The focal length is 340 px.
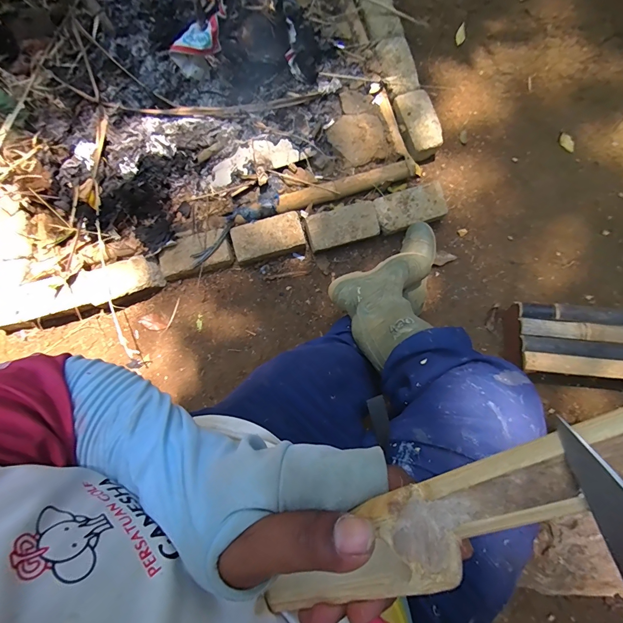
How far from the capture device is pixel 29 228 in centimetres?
115.1

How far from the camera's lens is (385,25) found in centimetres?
118.3

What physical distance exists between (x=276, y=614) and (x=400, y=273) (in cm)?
70.6

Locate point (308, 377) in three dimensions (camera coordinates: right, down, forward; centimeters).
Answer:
(-0.4, 10.4, 52.7)

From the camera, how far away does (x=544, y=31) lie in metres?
1.261

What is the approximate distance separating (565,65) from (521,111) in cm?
26.2

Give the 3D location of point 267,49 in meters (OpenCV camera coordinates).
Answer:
(-0.149, -0.879, 1.129)

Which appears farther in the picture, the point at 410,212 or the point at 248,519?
the point at 410,212

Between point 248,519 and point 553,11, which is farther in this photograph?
point 553,11

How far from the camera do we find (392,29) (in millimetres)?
1183

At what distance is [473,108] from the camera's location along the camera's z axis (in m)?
1.201

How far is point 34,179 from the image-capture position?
44.35 inches

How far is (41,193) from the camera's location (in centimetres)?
112.2

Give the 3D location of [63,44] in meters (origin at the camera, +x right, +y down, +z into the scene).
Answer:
(-0.971, -1.042, 1.315)

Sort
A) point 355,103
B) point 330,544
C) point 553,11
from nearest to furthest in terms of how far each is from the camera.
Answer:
point 330,544
point 355,103
point 553,11

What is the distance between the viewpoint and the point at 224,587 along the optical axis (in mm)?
146

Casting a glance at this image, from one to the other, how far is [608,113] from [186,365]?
166.8 centimetres

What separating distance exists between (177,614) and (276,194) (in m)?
1.029

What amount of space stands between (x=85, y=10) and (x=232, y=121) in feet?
2.797

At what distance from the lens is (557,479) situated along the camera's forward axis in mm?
120

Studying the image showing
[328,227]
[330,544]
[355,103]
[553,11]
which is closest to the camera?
[330,544]

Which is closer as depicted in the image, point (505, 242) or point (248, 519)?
point (248, 519)

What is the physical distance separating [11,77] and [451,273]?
1.795 m
